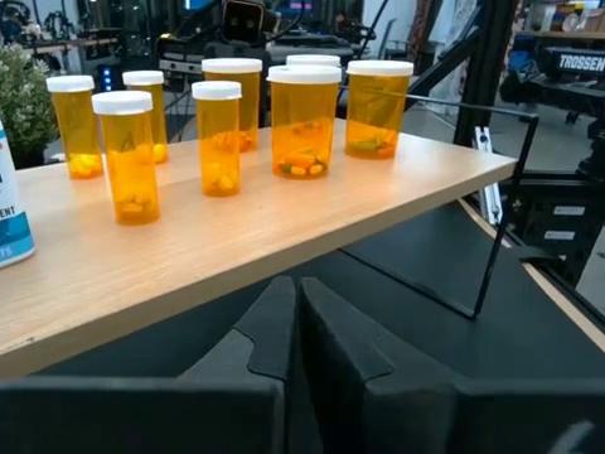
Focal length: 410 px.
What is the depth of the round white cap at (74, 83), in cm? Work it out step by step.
Physical span ~ 2.6 cm
Opposite edges: (47, 83), (93, 83)
Apparent span = 93 - 47 = 46 px
Distance = focal length * physical span / apparent span = 410 * 2.6 / 46 = 23.2 cm
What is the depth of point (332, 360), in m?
0.07
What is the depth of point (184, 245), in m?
0.19
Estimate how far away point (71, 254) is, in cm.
18.2
